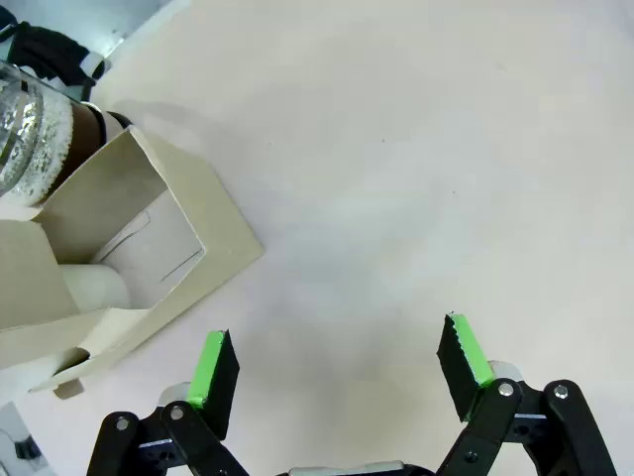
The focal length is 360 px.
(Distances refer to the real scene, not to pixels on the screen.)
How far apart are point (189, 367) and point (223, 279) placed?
0.08m

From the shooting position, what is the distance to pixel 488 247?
0.739ft

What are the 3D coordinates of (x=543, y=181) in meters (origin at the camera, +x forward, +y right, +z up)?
(0.221, 0.163, 0.044)

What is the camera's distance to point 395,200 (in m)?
0.24

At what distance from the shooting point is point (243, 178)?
253 millimetres

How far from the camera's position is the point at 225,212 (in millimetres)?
219

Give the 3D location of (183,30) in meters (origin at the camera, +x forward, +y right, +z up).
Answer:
(0.269, -0.120, 0.192)

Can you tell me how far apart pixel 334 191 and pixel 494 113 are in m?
0.13

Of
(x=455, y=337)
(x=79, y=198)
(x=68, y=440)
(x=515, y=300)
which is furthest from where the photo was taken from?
(x=68, y=440)

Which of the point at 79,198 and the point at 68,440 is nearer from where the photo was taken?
the point at 79,198

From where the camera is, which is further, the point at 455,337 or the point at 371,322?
the point at 371,322

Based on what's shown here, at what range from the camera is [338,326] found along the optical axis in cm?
23.7

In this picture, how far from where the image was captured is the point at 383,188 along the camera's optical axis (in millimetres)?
238

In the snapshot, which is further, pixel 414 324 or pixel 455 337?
pixel 414 324

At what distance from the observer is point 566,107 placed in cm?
21.9

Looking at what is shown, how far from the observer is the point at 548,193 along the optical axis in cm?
22.0

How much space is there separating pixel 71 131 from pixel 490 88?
294mm

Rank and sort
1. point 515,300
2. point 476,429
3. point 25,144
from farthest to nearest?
point 515,300
point 25,144
point 476,429

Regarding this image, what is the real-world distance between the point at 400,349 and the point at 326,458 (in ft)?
0.33

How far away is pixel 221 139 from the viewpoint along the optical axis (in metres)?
0.26

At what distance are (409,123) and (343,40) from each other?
3.39 inches

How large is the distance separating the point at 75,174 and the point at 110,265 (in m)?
0.12

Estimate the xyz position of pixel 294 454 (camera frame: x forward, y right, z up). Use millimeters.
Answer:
(236, -17, -157)
